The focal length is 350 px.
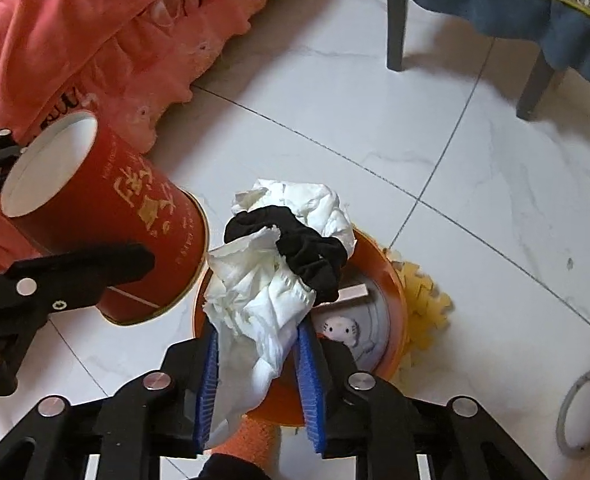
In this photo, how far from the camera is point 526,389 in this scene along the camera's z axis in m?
0.538

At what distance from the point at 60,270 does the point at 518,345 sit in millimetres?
738

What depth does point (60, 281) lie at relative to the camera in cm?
8.7

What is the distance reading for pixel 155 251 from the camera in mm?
112

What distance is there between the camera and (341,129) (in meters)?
0.750

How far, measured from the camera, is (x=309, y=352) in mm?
90

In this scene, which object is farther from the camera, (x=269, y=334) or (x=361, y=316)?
(x=361, y=316)

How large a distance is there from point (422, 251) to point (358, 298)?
0.200m

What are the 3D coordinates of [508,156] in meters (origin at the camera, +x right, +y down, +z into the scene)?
(0.493, -0.182, 0.667)

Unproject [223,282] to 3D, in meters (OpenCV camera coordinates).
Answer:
(-0.021, 0.013, 0.101)

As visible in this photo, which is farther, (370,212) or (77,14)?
(370,212)

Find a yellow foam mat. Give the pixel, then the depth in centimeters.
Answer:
[421, 293], 59.1 centimeters

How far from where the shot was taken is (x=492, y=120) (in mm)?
695

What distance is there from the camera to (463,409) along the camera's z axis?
0.210ft

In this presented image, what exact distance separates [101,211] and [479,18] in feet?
2.243

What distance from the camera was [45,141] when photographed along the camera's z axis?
104 mm

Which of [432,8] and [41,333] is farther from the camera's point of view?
[41,333]

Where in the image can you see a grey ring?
(589, 416)

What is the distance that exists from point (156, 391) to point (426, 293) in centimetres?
59.3
